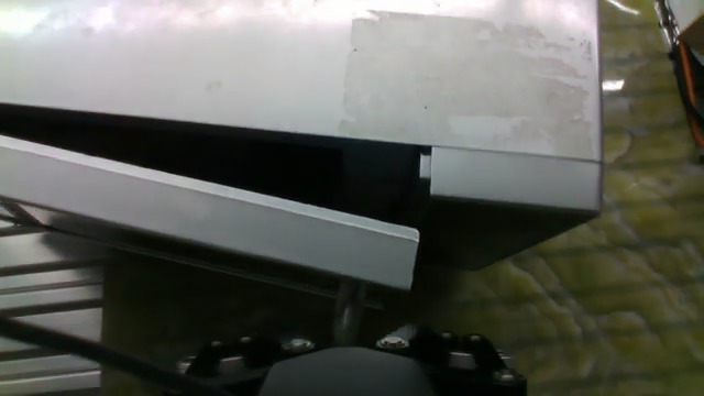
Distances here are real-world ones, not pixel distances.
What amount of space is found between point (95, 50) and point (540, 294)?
41.7 cm

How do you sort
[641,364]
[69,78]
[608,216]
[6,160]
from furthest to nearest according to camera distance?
[608,216]
[641,364]
[69,78]
[6,160]

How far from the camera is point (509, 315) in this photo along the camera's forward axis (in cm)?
47.1

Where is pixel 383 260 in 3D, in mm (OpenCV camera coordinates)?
(12, 29, 216)

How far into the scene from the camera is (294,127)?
0.23 metres

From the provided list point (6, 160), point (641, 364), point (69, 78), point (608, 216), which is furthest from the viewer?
point (608, 216)

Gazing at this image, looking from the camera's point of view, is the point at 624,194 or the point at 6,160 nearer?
the point at 6,160

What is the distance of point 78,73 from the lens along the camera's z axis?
0.24m

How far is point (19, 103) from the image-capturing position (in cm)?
23.9

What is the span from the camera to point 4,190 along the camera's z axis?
0.21 meters

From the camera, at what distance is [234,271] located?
0.48m

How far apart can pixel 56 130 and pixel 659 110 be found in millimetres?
549

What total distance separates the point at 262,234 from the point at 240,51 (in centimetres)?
9.9

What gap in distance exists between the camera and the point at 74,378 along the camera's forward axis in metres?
0.46

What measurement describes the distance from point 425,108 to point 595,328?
34.3 cm

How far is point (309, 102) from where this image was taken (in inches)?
9.36

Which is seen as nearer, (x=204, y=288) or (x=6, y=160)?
(x=6, y=160)

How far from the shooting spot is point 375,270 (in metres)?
0.22

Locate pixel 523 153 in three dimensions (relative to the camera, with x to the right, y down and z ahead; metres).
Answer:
(0.078, -0.019, 0.230)

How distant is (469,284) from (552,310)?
0.08 metres

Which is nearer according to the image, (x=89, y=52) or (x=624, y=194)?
(x=89, y=52)

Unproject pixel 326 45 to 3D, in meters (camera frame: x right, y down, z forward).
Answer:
(-0.014, -0.073, 0.245)

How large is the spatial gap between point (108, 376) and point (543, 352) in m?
0.40
